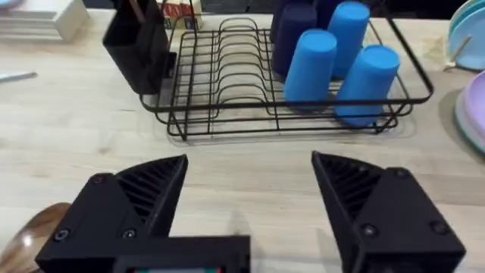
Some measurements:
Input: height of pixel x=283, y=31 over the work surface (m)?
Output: 0.101
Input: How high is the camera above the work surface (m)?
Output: 0.366
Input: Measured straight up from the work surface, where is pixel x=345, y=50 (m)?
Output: 0.073
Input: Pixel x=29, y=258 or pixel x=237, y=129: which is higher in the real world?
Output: pixel x=29, y=258
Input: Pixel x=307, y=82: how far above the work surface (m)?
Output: 0.074
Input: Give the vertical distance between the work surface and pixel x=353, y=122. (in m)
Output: 0.021
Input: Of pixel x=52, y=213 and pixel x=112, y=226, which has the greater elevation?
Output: pixel x=112, y=226
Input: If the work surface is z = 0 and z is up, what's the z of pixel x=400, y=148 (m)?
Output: 0.000
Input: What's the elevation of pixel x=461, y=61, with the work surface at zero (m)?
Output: 0.019
